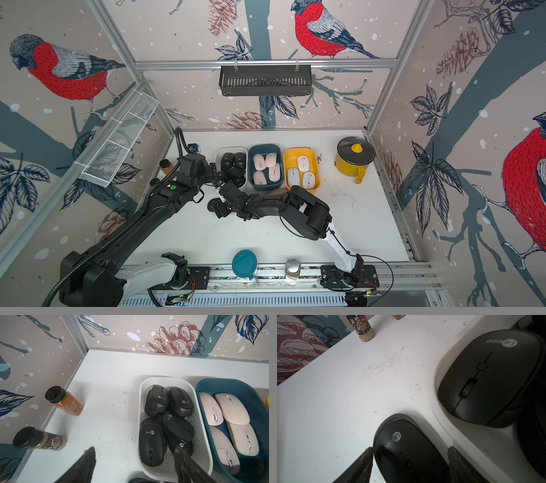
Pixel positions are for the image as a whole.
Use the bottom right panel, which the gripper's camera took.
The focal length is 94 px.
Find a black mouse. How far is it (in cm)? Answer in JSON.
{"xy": [408, 453], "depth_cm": 9.2}
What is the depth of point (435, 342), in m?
0.184
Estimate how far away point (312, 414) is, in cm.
18.2
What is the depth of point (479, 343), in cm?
9.0
